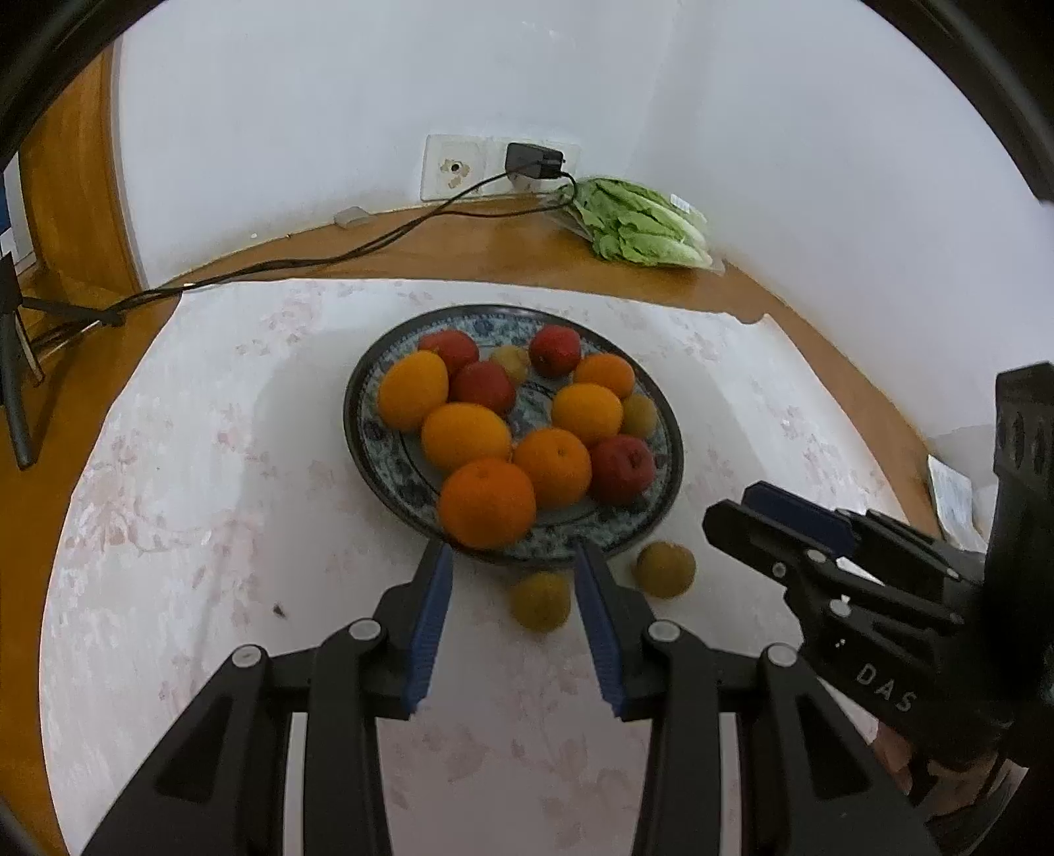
(1) Not the length, the width: how wide is the orange at <485, 506> (cm)?
Solution: ~3.5 centimeters.
(2) Looking at this photo, what's the depth of the wall socket at <455, 162> (cm)?
Solution: ~39.2 centimeters.
(3) Next, the distance between the plate at <389, 459> and the orange at <485, 506>. (in cm)
Solution: ~6.0 centimeters.
(4) Need depth of the orange at <485, 506> from the camera. (in cm)
Solution: ~13.8 centimeters.
